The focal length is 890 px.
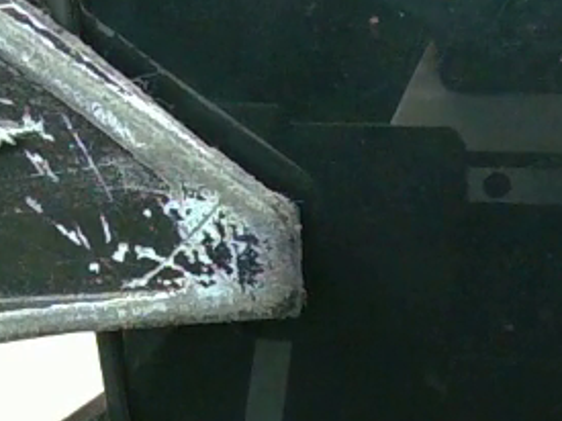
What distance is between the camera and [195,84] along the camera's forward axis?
0.355ft

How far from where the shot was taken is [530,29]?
0.323ft

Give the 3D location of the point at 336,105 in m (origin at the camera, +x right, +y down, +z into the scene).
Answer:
(0.007, -0.012, 0.105)

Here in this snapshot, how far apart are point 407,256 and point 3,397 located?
0.509m

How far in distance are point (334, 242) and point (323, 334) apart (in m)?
0.012

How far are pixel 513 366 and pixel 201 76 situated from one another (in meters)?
0.052

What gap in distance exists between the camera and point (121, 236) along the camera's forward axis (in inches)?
4.09

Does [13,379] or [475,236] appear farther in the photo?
[13,379]

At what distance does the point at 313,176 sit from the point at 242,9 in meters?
0.021

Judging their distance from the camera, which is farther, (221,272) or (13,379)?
(13,379)

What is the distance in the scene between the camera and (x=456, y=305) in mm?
107

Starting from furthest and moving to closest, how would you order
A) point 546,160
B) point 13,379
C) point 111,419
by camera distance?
point 13,379 > point 111,419 > point 546,160

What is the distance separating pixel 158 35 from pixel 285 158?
0.066 feet

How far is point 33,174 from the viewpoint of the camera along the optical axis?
105 mm

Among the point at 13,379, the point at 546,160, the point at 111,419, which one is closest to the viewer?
the point at 546,160

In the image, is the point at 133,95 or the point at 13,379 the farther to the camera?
the point at 13,379

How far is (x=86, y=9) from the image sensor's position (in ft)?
0.358

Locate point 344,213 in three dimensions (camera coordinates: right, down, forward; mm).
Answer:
(8, 0, 107)

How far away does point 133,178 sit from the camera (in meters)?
0.103

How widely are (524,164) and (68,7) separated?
55mm

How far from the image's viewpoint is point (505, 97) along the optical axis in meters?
0.101

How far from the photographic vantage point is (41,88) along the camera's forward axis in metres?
0.102

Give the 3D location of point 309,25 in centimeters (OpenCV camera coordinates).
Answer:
(0.4, -2.1, 10.4)
